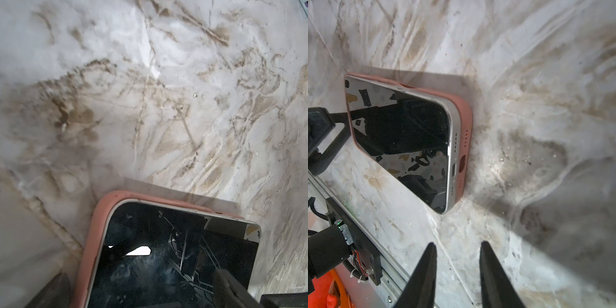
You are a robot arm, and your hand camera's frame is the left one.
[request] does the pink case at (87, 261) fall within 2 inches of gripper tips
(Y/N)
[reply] Y
